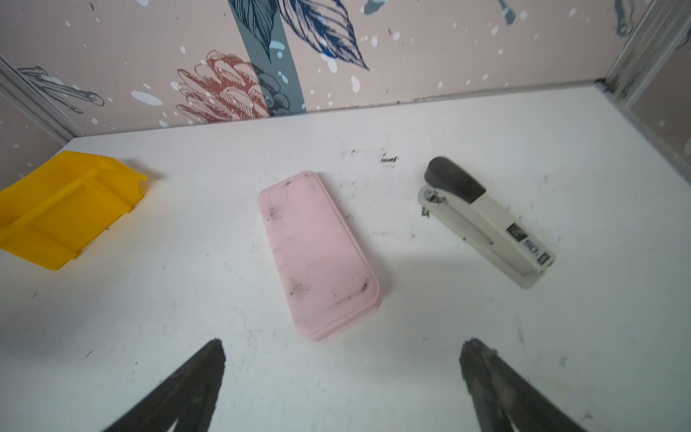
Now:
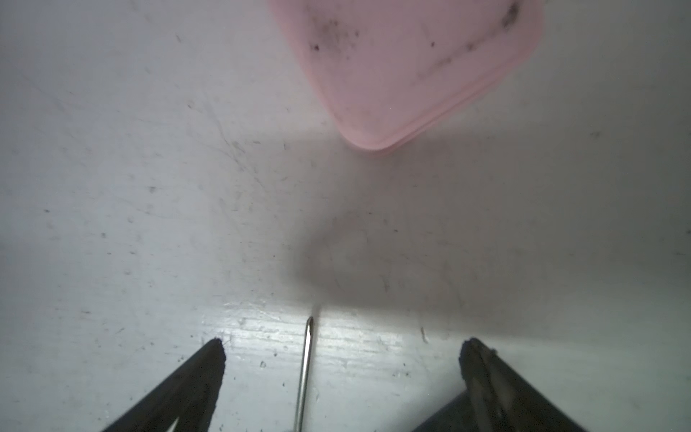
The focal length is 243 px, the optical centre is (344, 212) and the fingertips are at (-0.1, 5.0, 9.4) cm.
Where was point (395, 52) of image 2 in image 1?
[321, 297]
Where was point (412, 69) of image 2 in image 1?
[326, 304]
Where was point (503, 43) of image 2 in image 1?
[362, 296]
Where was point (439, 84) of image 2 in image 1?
[336, 311]
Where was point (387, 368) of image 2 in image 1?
out of view
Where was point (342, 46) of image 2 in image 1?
[301, 294]
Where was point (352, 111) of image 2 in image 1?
[301, 320]
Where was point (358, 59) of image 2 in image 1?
[307, 299]
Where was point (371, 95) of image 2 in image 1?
[309, 314]
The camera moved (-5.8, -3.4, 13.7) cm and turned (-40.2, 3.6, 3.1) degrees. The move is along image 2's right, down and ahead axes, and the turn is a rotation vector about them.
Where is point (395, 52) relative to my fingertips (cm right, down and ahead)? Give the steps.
Match in image 1: (321, 297)
Lens distortion: small
Without the rotation = (321, 297) rotated by (40.2, -3.6, -3.1) degrees = (304, 121)
Disparity in x = 304 − 395 = -91 px
Pixels from centre = 304 − 344 = -40 px
Depth = (focal length × move right − pixels from centre × move ahead) ÷ disparity = (243 × (-5.8) − (-40) × 13.7) ÷ (-91) = (-1409.4 − (-548)) ÷ (-91) = -861.4 ÷ (-91) = 9.5 cm
Right of the camera ≈ 2.0 cm
Down from the camera ≈ -5.9 cm
Offset = (right, down, depth) − fingertips = (2.0, -5.9, 9.5) − (-0.1, 5.0, 9.4) = (2.1, -10.9, 0.1) cm
Between the fingers? no
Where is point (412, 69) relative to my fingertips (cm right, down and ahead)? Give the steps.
Match in image 1: (326, 304)
Lens distortion: small
Without the rotation = (326, 304) rotated by (40.2, -3.6, -3.1) degrees = (310, 127)
Disparity in x = 310 − 412 = -102 px
Pixels from centre = 310 − 344 = -34 px
Depth = (focal length × move right − pixels from centre × move ahead) ÷ disparity = (243 × (-5.8) − (-34) × 13.7) ÷ (-102) = (-1409.4 − (-465.8)) ÷ (-102) = -943.6 ÷ (-102) = 9.3 cm
Right of the camera ≈ 2.6 cm
Down from the camera ≈ -5.1 cm
Offset = (right, down, depth) − fingertips = (2.6, -5.1, 9.3) − (-0.1, 5.0, 9.4) = (2.7, -10.1, -0.1) cm
Between the fingers? no
